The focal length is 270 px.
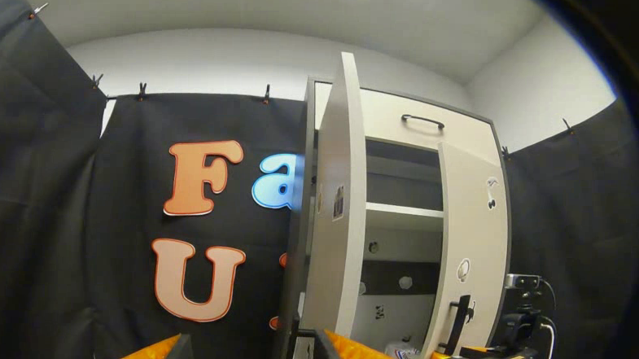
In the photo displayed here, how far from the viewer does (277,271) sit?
753 millimetres

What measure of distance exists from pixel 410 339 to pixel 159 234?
0.94m

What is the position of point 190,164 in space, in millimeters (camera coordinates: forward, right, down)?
(811, -433, -71)

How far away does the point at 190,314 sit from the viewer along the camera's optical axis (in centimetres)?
64.7

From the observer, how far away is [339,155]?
11.62 inches

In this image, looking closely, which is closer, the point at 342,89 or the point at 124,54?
the point at 342,89

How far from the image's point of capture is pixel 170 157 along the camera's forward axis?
2.629 ft

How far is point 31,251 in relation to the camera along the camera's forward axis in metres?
0.37

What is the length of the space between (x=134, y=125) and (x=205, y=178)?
0.40 meters

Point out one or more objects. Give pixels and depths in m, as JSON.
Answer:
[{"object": "shoe cabinet", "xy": [432, 132], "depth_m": 0.583}]

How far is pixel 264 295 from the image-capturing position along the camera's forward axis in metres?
0.72

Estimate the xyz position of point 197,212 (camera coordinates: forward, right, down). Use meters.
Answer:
(0.764, -0.391, 0.114)

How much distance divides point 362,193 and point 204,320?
2.505ft

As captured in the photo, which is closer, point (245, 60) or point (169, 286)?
point (169, 286)

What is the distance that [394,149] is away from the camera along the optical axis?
581 mm

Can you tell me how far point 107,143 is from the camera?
73.1 cm

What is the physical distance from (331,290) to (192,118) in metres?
0.92

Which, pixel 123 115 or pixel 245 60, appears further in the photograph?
pixel 245 60
